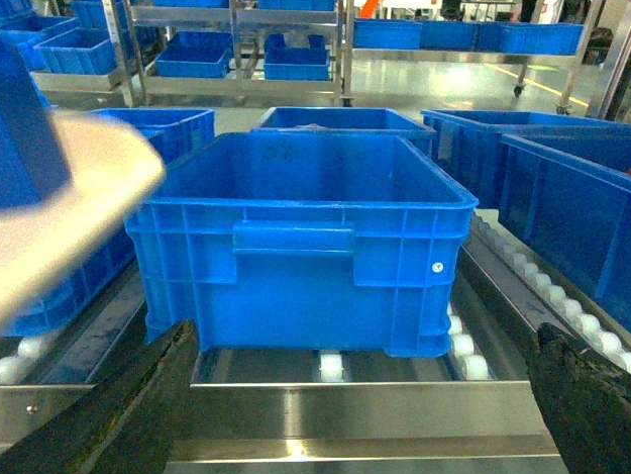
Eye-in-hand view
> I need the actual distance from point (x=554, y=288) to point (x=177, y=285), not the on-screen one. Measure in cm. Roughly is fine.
roughly 50 cm
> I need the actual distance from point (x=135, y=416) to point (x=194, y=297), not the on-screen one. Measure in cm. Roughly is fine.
roughly 32 cm
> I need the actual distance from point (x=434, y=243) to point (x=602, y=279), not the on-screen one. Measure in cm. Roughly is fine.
roughly 30 cm
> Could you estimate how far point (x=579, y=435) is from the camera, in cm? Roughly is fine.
roughly 8 cm
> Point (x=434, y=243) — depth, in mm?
roughly 358 mm
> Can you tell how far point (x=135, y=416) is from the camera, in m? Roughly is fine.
roughly 0.07 m
